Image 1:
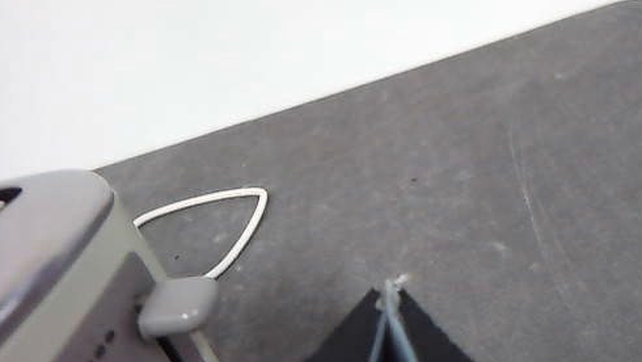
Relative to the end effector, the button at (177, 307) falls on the left.
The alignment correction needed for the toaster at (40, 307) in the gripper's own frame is 119 mm left and 37 mm down.
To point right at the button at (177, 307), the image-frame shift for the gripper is down.
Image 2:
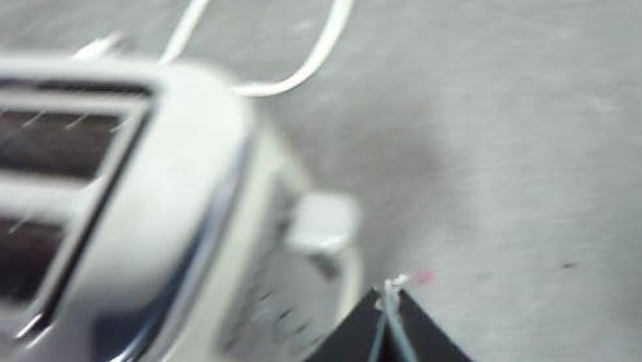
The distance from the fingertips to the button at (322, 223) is 130 mm.
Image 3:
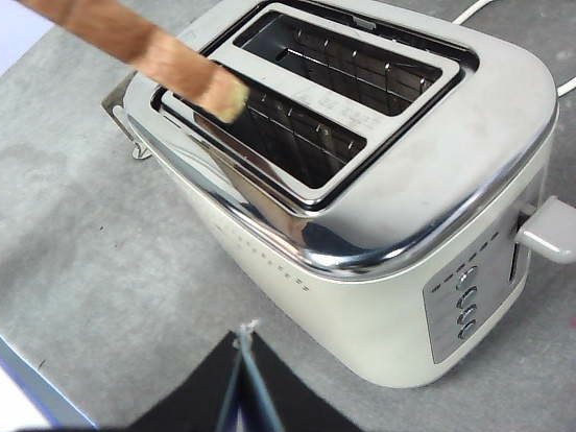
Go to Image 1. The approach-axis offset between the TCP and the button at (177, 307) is 88 mm.
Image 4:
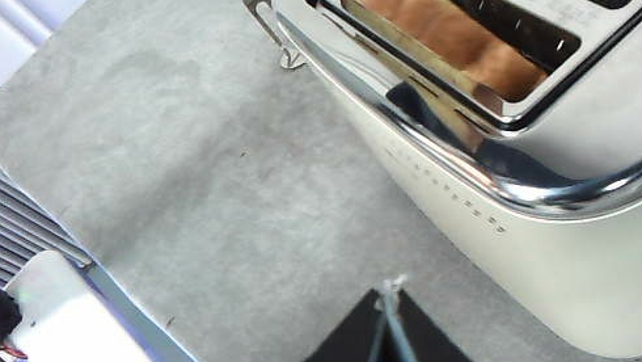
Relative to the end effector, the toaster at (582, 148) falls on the right.
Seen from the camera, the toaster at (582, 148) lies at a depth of 195 mm.
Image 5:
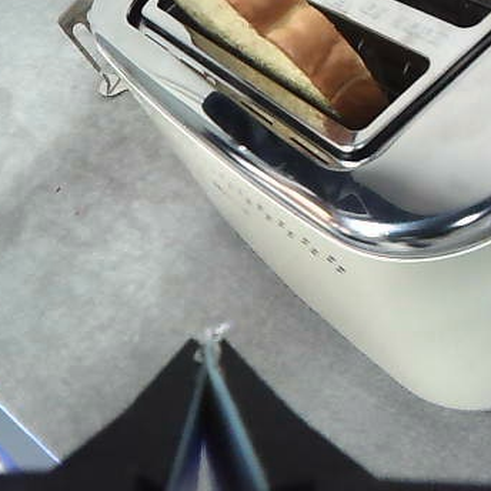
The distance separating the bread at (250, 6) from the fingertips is 119 mm.
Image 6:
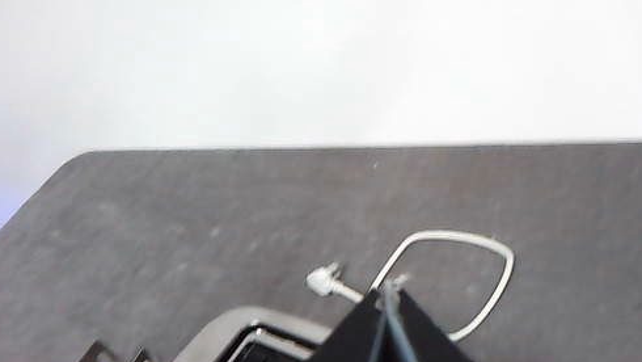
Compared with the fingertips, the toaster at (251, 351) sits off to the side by 121 mm left.
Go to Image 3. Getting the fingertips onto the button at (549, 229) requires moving 140 mm right, 1 mm up and 94 mm forward.
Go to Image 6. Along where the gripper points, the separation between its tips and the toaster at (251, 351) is 294 mm.
